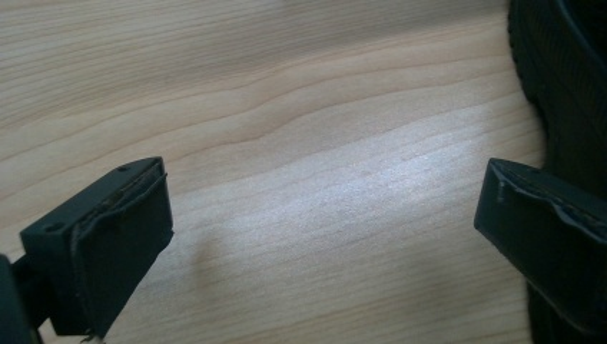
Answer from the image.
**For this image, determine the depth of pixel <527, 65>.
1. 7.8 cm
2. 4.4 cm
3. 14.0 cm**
3

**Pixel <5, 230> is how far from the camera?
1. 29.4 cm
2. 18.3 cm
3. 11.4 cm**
3

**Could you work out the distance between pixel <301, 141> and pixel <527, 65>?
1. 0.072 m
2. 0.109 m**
2

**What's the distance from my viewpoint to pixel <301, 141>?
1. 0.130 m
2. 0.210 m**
1

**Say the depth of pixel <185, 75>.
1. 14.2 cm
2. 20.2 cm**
1

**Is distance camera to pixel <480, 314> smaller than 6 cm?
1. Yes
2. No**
2

